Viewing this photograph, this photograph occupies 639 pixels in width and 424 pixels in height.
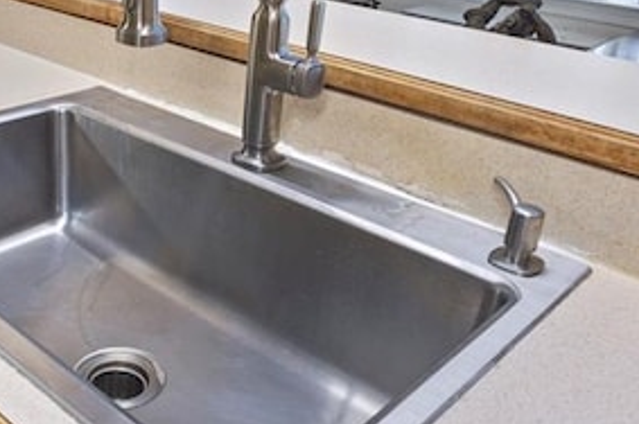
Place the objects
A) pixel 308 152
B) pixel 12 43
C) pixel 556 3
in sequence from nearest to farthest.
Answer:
pixel 308 152, pixel 12 43, pixel 556 3

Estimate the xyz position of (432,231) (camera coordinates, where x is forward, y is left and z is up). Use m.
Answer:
(0.87, -0.12, -0.02)

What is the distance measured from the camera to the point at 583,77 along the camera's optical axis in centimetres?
102

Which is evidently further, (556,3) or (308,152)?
(556,3)

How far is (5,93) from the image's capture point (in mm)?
1154

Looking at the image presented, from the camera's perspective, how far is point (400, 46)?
1.08m

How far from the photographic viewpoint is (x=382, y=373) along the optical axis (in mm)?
901

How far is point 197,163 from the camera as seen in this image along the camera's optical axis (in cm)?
101

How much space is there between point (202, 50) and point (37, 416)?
68 cm

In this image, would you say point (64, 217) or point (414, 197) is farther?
point (64, 217)

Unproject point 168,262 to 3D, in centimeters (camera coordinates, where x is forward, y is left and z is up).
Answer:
(108, 21, -7)

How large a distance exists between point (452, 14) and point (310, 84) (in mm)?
3083

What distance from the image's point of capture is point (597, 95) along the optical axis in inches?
37.3

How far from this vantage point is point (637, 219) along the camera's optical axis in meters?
0.82

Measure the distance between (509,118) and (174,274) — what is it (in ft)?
1.59

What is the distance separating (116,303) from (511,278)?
1.65 feet

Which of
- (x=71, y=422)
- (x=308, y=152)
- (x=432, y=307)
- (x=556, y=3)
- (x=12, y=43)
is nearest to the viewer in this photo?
(x=71, y=422)

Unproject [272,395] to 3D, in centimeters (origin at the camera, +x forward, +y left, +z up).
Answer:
(90, 6, -21)

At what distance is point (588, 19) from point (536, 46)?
261cm

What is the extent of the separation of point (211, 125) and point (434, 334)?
1.47ft

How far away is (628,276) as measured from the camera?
33.1 inches

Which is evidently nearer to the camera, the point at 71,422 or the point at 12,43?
the point at 71,422

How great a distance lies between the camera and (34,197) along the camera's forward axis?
1129 mm
